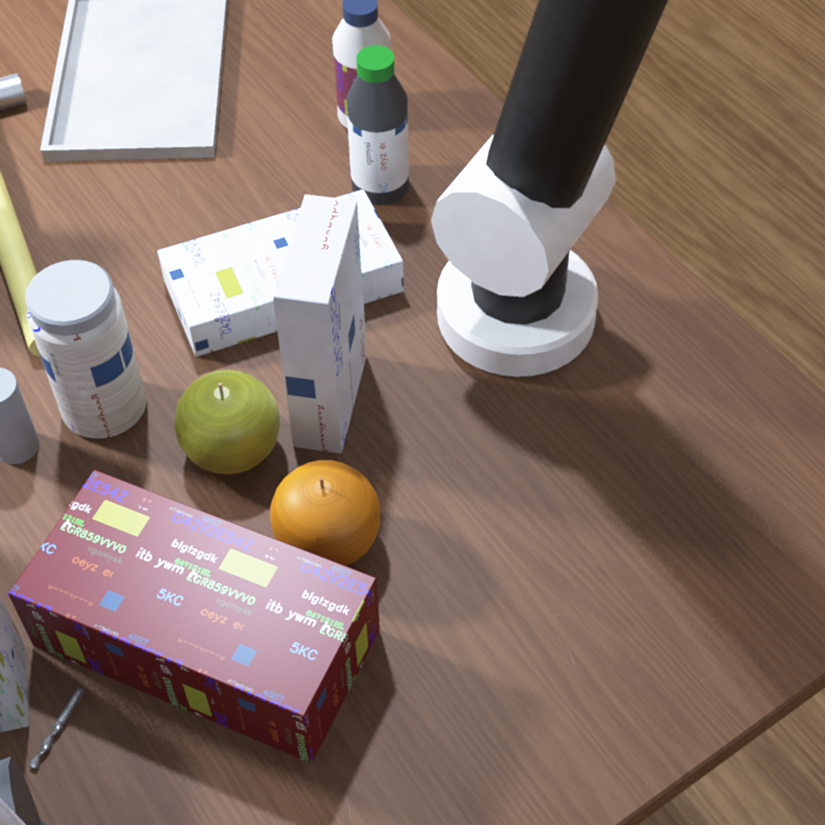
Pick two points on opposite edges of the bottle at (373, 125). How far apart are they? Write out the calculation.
True size ≈ 4.9 cm
Endpoints: (348, 126), (407, 124)
Apparent size = √((407 - 348)² + (126 - 124)²) = 59 px
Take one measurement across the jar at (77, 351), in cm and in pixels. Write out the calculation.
True size ≈ 6.4 cm
Endpoints: (43, 363), (129, 334)
Apparent size = √((129 - 43)² + (363 - 334)²) = 91 px
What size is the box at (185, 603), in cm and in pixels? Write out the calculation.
True size ≈ 22.4 cm
Endpoints: (44, 543), (356, 676)
Apparent size = √((356 - 44)² + (676 - 543)²) = 339 px
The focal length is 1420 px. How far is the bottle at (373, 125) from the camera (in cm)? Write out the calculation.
Distance from the camera = focal length · true size / apparent size = 1420 · 4.9 / 59 = 117.9 cm
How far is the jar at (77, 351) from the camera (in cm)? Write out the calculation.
Distance from the camera = focal length · true size / apparent size = 1420 · 6.4 / 91 = 99.9 cm
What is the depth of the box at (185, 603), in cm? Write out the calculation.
Distance from the camera = focal length · true size / apparent size = 1420 · 22.4 / 339 = 93.8 cm
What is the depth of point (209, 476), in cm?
105.7
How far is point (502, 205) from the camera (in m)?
0.97
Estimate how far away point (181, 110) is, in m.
1.29
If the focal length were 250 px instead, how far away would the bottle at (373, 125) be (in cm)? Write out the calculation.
Distance from the camera = focal length · true size / apparent size = 250 · 4.9 / 59 = 20.8 cm
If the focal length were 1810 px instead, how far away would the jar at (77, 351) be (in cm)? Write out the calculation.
Distance from the camera = focal length · true size / apparent size = 1810 · 6.4 / 91 = 127.3 cm
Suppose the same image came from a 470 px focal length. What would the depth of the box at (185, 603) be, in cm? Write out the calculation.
Distance from the camera = focal length · true size / apparent size = 470 · 22.4 / 339 = 31.1 cm
